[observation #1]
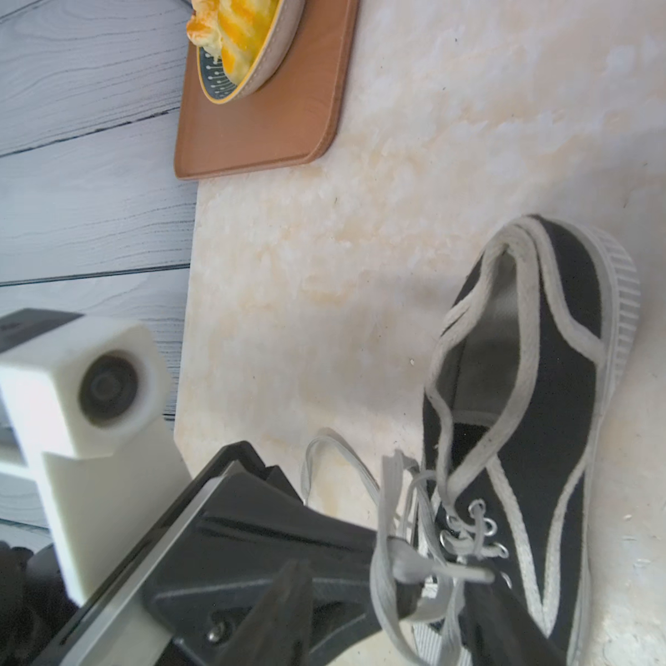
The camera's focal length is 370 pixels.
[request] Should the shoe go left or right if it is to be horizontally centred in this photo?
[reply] left
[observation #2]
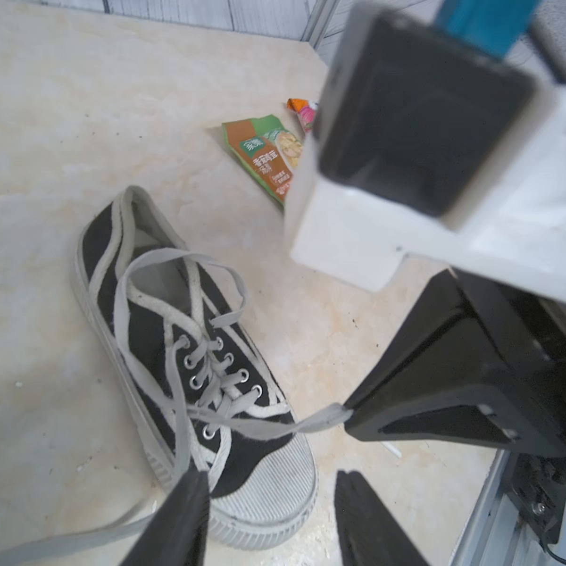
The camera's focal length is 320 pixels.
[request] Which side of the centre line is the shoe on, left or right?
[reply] left
